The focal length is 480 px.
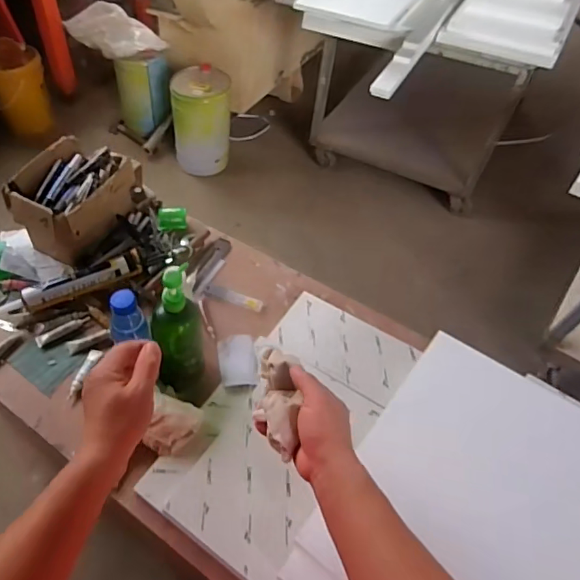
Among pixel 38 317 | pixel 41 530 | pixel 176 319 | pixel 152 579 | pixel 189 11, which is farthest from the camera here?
pixel 189 11

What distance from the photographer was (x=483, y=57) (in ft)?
6.977

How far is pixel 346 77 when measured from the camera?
8.274 ft

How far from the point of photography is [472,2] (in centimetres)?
216.3

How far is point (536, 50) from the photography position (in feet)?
6.654

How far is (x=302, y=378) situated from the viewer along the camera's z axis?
1.883 ft

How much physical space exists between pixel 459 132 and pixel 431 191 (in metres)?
0.360

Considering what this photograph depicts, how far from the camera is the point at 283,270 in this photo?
3.567ft

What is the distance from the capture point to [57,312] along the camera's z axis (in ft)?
3.077

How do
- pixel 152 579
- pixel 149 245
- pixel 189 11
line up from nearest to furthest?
pixel 149 245 → pixel 152 579 → pixel 189 11

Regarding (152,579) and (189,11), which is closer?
(152,579)

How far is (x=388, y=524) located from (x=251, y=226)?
2.072 metres

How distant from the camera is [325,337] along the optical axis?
981mm

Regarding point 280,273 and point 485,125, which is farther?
point 485,125

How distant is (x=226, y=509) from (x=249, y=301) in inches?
16.77

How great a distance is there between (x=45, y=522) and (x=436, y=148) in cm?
254.9

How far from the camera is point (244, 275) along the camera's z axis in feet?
3.503

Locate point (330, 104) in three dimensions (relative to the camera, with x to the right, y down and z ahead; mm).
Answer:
(183, -970, 2624)

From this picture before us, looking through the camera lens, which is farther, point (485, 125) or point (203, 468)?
point (485, 125)

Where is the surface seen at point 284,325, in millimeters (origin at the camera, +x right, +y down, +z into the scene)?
(-20, 74, 980)

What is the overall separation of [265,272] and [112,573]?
106.6 centimetres

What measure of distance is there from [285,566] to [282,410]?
272 mm

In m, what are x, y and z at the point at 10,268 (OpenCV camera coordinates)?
(-0.604, -0.045, 0.948)
